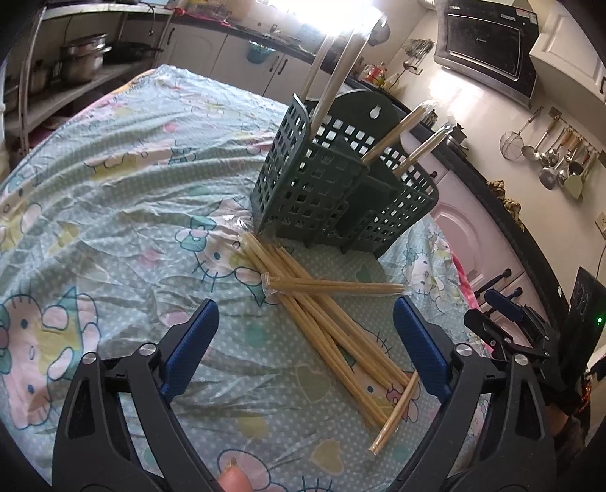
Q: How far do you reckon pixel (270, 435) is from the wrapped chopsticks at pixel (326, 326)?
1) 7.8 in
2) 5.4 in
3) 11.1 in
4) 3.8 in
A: 4
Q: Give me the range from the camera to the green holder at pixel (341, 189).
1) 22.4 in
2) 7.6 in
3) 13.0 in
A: 2
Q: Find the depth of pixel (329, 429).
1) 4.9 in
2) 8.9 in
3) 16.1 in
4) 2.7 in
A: 1
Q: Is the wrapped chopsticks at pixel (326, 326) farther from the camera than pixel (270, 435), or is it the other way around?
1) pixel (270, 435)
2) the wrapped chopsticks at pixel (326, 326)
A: 2
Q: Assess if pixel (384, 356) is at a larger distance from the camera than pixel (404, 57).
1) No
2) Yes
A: 1
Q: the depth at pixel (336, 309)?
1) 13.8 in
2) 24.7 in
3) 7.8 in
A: 3
